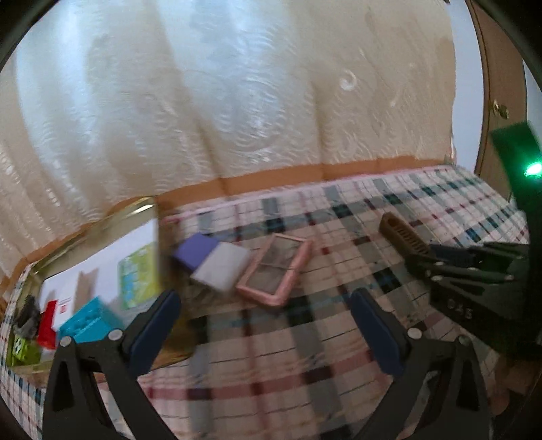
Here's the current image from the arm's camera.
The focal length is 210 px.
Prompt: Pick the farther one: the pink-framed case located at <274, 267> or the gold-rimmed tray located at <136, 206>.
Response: the gold-rimmed tray

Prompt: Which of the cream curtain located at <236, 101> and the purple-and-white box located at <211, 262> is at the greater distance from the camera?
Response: the cream curtain

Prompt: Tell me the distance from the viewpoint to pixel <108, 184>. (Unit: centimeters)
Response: 26.1 centimeters

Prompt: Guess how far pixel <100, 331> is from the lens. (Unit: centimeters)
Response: 10.8 centimeters

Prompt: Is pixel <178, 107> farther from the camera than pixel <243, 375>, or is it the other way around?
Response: pixel <178, 107>

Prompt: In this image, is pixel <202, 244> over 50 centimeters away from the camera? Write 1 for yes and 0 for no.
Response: 0

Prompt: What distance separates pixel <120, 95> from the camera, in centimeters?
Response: 16.5 centimeters

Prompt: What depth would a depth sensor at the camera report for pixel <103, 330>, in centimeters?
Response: 11.0 centimeters

